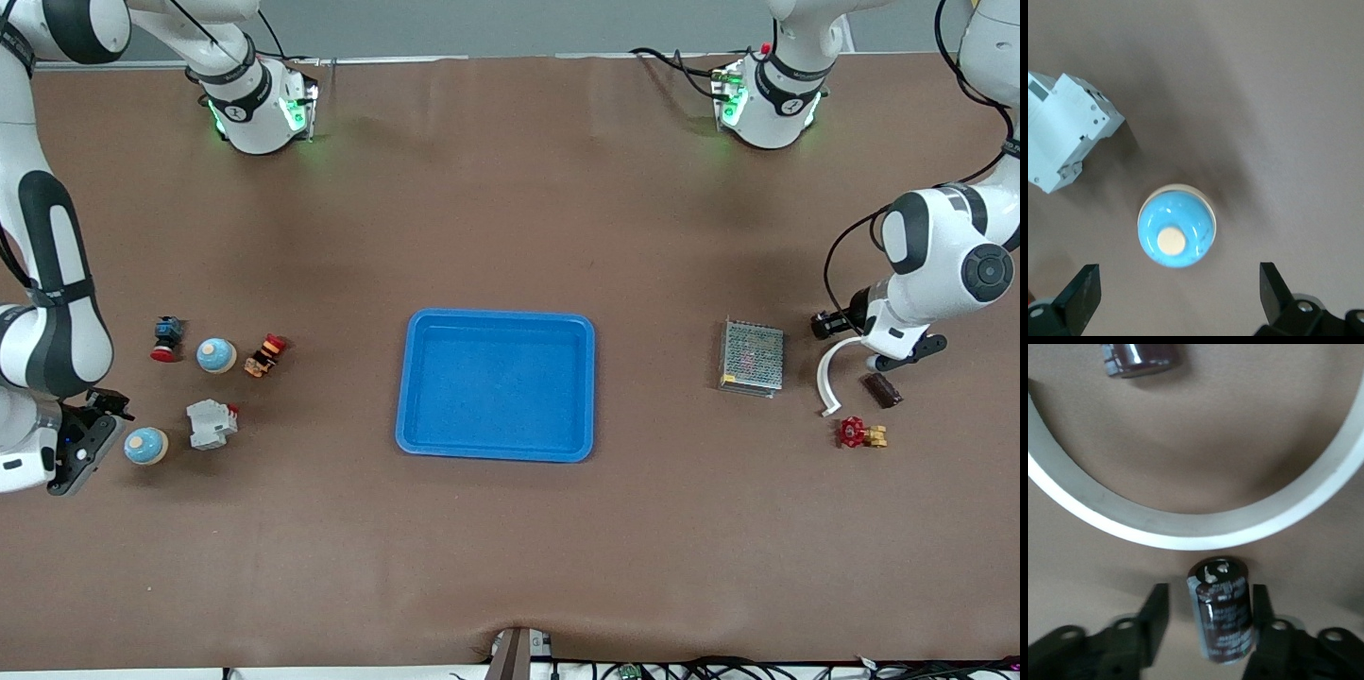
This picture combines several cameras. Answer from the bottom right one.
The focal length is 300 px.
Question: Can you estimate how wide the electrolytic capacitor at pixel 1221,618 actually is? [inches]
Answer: 1.1 in

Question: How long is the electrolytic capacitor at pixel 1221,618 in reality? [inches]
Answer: 2.1 in

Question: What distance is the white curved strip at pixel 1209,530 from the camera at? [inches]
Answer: 5.3 in

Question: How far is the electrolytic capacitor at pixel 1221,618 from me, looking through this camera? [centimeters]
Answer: 14.0 cm

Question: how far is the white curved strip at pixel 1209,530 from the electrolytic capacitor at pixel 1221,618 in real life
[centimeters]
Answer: 4.2 cm

